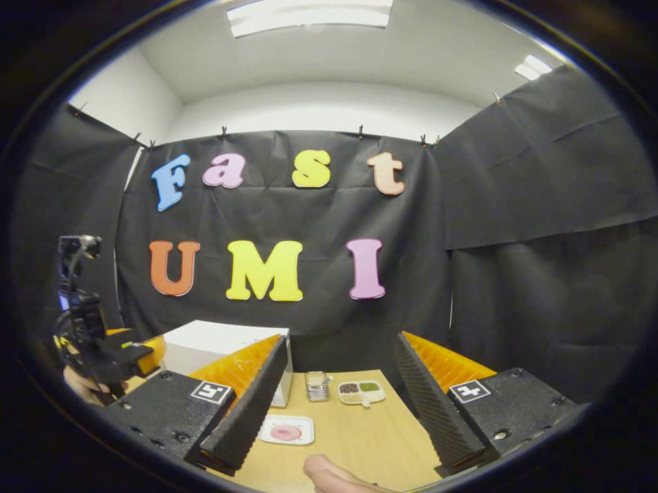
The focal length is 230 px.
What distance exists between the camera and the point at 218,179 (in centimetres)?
101.7

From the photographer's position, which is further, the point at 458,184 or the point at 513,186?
the point at 458,184

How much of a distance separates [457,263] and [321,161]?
0.937m

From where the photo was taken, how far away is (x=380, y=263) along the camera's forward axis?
1050 mm

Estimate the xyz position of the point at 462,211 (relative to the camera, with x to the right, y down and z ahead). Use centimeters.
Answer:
(68.4, -21.1, 98.0)

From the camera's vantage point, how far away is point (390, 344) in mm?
996

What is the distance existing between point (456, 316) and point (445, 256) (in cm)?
37.7

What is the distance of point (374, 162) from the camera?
1.132 metres

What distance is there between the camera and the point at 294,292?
3.279 ft

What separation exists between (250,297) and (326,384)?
1.829 feet

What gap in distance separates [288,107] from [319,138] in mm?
429

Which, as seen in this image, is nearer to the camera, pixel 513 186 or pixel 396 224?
pixel 513 186

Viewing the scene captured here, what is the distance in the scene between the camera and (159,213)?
0.893m

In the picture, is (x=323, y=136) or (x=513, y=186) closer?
(x=513, y=186)

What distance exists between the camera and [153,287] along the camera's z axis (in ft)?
2.726

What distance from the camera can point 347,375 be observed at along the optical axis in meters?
0.844

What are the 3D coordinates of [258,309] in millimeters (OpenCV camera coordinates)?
(-332, 329, 958)
